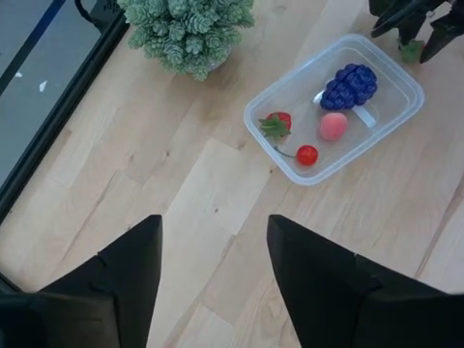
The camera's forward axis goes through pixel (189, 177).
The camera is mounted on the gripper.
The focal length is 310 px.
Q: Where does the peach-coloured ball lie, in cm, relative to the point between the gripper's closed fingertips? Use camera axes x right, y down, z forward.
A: (15.9, -7.9, 25.6)
